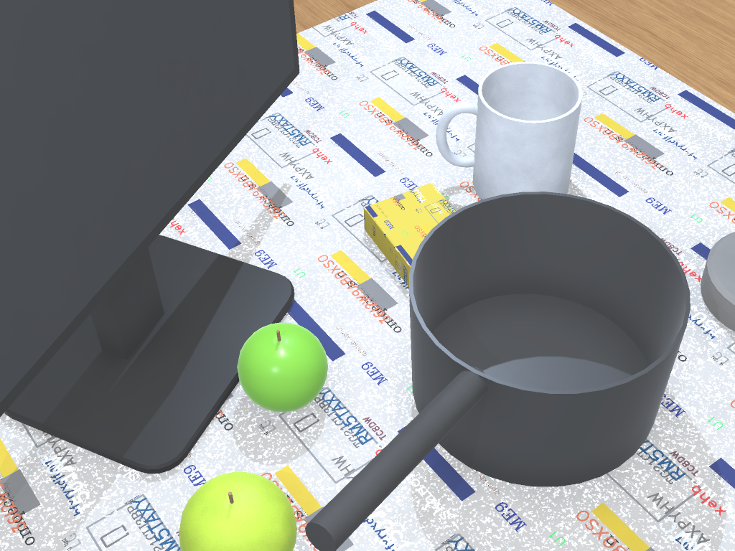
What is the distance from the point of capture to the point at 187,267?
916 mm

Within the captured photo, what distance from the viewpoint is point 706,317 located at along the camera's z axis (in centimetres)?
87.3

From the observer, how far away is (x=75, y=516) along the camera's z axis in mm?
755

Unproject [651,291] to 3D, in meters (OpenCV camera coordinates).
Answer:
(0.220, 0.013, 0.804)

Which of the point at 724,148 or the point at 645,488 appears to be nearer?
the point at 645,488

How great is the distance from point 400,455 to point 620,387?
16.1 centimetres

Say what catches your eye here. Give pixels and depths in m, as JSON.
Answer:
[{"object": "monitor", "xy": [103, 194], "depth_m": 0.727}]

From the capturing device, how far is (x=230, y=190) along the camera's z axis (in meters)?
1.002

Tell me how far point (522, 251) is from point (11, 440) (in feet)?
1.420

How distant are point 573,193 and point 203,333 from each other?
37.6 cm

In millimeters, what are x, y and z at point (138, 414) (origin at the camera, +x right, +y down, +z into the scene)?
(-177, 108, 805)

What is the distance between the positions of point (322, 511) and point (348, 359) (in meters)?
0.270

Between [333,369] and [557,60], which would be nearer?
[333,369]

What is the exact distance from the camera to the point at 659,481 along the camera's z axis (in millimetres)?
762

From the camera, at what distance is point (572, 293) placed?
2.882 ft

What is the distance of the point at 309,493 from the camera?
76.3 cm

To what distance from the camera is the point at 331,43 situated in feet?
3.850

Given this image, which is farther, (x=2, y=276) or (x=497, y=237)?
(x=497, y=237)
